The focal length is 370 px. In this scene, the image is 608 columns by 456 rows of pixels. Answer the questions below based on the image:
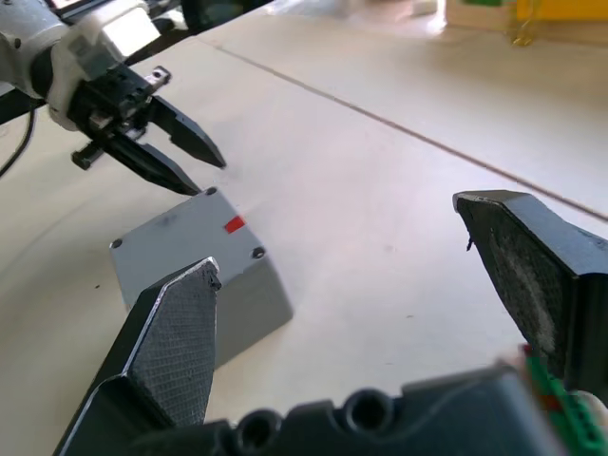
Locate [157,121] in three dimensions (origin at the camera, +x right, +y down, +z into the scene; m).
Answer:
(-0.116, -0.081, 0.290)

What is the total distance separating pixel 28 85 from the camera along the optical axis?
253 millimetres

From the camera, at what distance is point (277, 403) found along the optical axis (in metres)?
0.18

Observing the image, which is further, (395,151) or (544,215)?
(395,151)

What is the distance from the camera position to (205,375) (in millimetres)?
85

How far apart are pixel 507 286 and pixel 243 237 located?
0.427 feet

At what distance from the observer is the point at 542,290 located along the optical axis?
66mm

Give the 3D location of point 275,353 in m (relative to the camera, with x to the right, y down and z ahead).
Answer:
(-0.016, 0.070, 0.200)

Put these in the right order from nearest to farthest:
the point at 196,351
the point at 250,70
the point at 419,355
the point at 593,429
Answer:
1. the point at 196,351
2. the point at 593,429
3. the point at 419,355
4. the point at 250,70

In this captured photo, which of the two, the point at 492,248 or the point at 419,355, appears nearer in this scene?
the point at 492,248

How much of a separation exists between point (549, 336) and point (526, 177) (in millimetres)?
209

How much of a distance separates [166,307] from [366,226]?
0.607 ft

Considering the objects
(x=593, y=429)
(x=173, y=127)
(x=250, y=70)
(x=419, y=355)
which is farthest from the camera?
(x=250, y=70)

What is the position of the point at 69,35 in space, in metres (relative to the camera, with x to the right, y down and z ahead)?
(-0.138, -0.111, 0.214)

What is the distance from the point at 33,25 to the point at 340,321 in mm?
275

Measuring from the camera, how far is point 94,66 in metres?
0.23

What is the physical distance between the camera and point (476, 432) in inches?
1.80

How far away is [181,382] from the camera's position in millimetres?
74

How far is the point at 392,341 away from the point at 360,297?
0.105 ft

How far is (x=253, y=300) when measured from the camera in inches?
7.28

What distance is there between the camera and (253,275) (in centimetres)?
17.6

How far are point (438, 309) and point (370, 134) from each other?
179 millimetres

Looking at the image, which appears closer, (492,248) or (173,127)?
(492,248)
